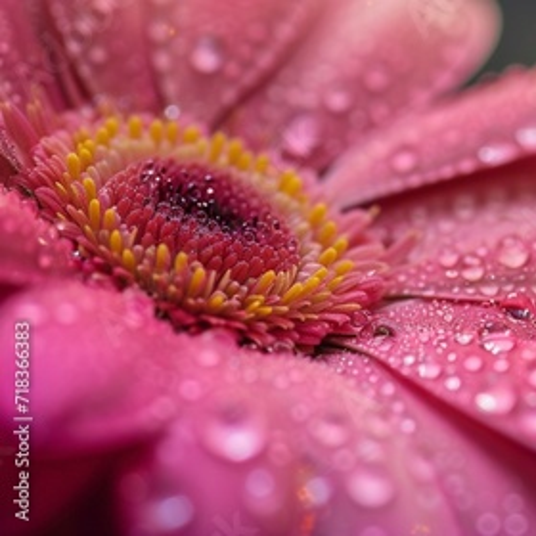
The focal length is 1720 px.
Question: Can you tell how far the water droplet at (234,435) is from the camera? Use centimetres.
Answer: 10.2 centimetres.

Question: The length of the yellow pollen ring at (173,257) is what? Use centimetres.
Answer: 2.7 centimetres.

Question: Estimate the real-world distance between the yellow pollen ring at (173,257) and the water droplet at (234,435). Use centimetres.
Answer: 2.9 centimetres.

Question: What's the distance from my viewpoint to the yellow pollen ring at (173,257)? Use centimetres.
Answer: 12.8 centimetres.

